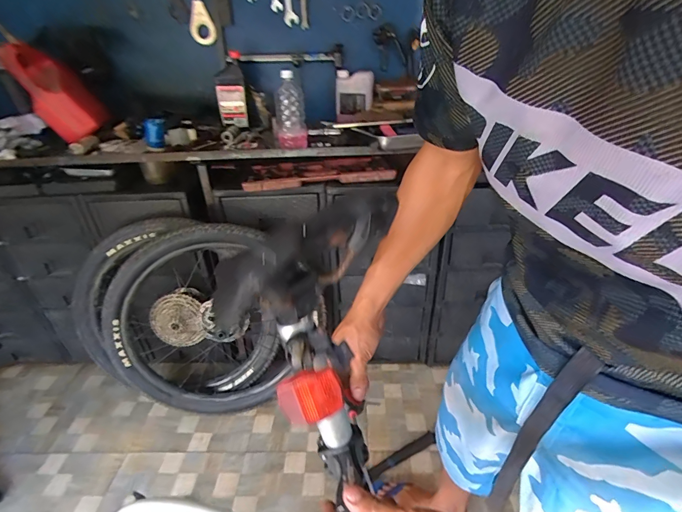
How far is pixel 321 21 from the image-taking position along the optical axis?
123.4 cm

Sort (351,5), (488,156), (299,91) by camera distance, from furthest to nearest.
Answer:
(351,5), (299,91), (488,156)

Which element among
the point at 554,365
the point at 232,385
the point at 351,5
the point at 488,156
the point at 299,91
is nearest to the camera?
the point at 488,156

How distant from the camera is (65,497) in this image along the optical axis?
3.625 ft

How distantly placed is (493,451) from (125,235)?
1.143m

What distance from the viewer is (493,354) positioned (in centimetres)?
53.7

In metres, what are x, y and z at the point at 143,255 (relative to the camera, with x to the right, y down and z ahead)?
(-0.575, -0.002, 1.074)

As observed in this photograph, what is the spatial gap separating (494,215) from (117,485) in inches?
56.81

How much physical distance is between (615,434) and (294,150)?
0.936 meters

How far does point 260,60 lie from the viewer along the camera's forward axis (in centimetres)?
124.0

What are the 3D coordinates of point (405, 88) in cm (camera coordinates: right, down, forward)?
(22.0, -56.7, 125.4)

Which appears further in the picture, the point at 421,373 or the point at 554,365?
the point at 421,373

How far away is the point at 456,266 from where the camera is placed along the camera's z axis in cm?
125.2

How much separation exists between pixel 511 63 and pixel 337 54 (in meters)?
1.167

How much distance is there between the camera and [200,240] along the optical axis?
43.12 inches

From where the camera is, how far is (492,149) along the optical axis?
27.2cm

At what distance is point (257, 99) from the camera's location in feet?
4.278

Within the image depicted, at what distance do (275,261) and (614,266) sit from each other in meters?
0.218

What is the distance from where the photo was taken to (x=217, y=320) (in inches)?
49.64

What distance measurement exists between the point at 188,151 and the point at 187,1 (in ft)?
1.885

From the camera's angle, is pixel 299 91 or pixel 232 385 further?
pixel 232 385

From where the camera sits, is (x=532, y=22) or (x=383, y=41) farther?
(x=383, y=41)

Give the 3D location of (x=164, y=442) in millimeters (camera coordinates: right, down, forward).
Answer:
(-595, 628, 1245)
